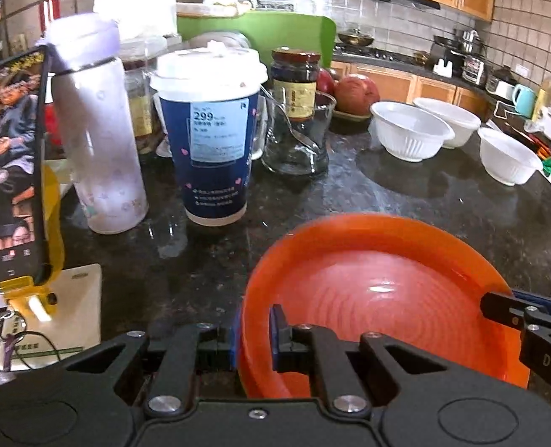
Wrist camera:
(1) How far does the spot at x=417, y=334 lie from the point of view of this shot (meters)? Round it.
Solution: 0.18 m
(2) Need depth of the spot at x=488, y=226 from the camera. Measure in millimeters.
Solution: 325 mm
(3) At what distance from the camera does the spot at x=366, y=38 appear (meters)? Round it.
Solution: 2.38 m
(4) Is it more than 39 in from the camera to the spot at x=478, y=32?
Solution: Yep
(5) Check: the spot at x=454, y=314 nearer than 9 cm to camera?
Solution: Nope
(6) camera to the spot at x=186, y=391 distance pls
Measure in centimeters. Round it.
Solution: 6 cm
